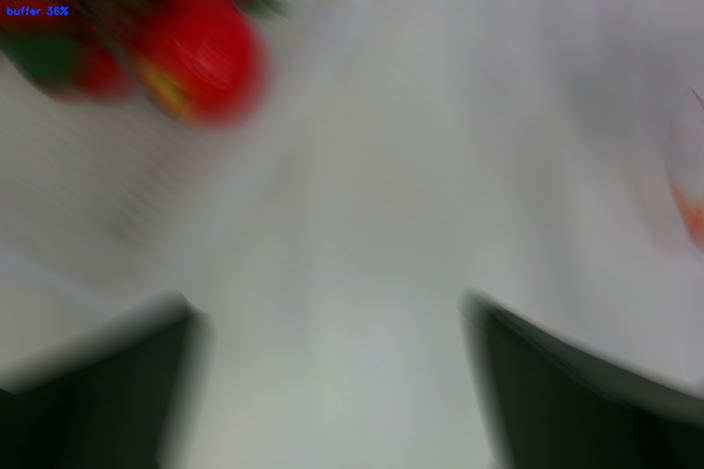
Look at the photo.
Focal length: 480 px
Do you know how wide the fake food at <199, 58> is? 7.9 cm
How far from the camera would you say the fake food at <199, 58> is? 29.4 cm
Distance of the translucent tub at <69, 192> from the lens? 33.3 cm
